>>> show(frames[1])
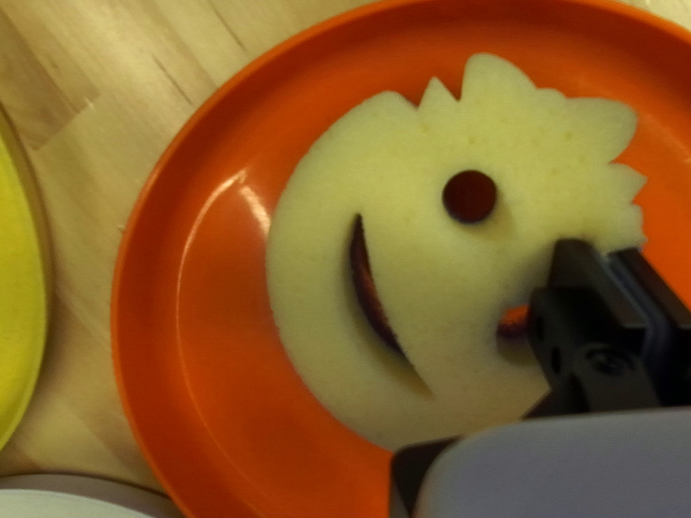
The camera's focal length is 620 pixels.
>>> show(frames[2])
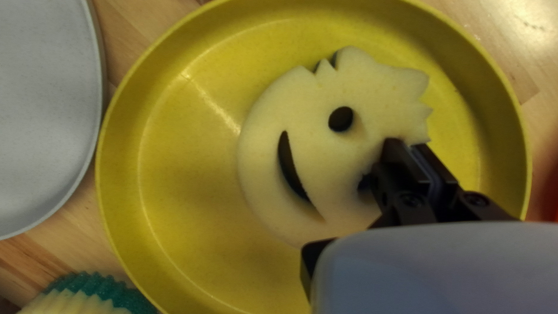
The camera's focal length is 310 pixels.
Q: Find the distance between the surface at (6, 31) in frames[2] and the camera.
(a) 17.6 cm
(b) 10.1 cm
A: a
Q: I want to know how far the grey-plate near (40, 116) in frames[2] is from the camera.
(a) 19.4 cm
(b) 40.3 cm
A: a
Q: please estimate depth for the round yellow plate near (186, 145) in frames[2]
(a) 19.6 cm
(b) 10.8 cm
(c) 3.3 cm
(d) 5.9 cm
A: a
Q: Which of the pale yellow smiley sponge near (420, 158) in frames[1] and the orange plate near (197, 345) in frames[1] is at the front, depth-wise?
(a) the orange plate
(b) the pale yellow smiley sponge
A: b
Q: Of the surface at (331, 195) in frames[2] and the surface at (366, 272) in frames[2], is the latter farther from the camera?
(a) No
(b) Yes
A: a
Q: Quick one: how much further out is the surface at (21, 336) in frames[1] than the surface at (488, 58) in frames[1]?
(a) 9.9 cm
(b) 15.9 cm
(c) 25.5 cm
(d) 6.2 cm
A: a
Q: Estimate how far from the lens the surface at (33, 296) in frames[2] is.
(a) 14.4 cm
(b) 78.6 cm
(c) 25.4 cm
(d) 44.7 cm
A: c
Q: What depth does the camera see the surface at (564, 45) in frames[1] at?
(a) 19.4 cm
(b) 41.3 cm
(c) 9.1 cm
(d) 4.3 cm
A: a
